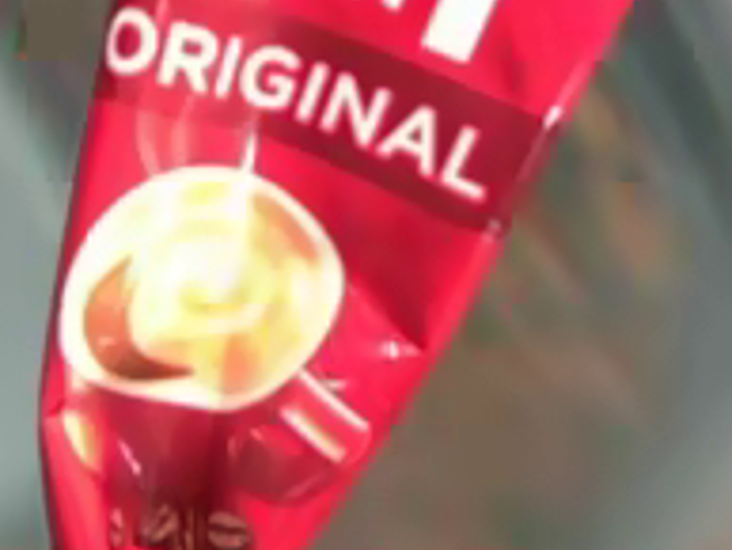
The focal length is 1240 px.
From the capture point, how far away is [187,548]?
85 mm

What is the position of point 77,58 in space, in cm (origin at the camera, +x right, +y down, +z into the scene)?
(-10.2, -7.6, 42.2)

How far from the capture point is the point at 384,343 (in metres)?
0.088

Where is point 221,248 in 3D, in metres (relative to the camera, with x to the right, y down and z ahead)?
(-0.011, -0.002, 0.087)

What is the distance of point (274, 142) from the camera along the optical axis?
3.46 inches

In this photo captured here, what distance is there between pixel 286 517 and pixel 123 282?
0.066 feet

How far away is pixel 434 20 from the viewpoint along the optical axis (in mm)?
88

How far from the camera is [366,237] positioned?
0.289 feet

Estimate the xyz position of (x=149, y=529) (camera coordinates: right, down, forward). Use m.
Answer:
(-0.015, 0.018, 0.085)

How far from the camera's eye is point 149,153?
0.288ft

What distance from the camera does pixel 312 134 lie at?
88 millimetres

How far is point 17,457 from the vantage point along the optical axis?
1.367 feet

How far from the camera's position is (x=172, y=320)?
0.087m
